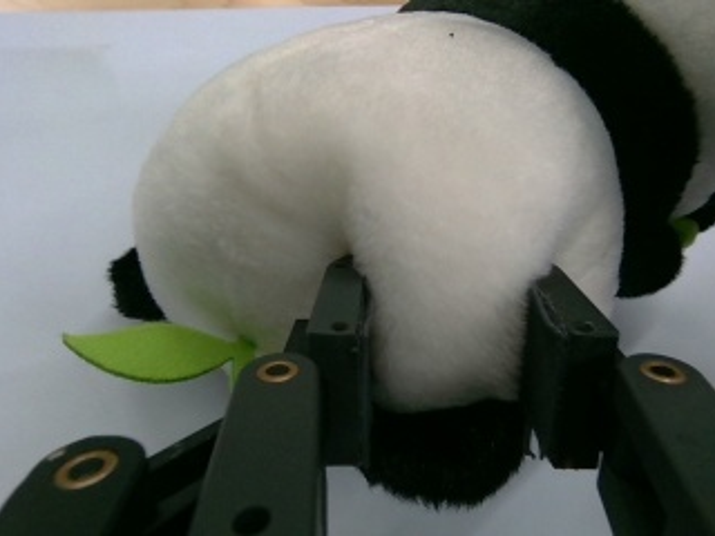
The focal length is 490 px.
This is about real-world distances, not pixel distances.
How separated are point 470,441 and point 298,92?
0.238ft

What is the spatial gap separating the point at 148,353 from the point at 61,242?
0.09 m

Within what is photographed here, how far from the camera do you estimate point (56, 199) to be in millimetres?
196

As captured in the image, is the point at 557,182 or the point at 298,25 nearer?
the point at 557,182

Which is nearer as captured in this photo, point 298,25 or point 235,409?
point 235,409

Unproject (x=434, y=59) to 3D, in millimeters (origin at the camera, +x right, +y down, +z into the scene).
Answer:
(14, -39, 89)

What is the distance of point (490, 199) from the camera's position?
85 mm

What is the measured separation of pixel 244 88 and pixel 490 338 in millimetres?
67

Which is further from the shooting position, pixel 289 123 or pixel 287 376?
pixel 289 123

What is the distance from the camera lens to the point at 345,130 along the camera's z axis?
88mm

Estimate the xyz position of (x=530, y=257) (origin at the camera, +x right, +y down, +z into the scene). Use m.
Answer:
(0.032, -0.002, 0.087)

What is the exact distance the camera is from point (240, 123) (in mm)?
96

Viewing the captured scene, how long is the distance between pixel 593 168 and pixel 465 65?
0.110 ft

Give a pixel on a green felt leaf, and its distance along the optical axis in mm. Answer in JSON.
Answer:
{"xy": [150, 349], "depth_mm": 120}

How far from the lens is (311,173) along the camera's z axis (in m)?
0.09

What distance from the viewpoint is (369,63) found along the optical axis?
0.09 meters

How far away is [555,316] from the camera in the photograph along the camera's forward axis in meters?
0.08

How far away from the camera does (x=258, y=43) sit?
1.024 ft
